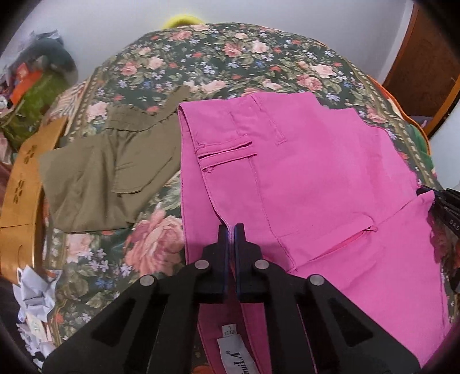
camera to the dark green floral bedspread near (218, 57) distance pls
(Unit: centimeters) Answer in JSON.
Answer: {"value_cm": 34.4}
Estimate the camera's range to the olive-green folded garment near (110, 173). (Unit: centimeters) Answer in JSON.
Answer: {"value_cm": 22.3}
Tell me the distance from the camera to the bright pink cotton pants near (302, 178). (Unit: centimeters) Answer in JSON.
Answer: {"value_cm": 15.2}
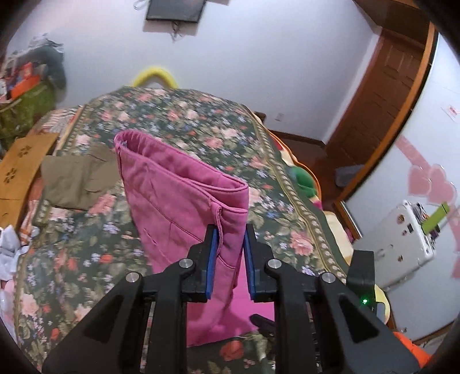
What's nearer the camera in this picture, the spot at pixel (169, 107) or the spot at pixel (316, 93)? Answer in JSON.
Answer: {"value": "spot at pixel (169, 107)"}
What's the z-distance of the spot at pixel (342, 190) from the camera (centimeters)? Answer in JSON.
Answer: {"value_cm": 159.7}
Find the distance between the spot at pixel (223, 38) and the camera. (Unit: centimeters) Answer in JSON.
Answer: {"value_cm": 102.9}
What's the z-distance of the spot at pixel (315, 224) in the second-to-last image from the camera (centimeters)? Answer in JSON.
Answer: {"value_cm": 13.7}
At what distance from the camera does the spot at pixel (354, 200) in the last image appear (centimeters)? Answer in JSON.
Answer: {"value_cm": 117.1}
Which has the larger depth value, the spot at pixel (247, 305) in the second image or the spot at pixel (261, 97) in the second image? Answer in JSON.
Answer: {"value": "spot at pixel (261, 97) in the second image"}
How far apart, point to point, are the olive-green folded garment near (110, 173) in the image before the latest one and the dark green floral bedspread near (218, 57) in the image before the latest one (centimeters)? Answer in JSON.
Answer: {"value_cm": 34.9}
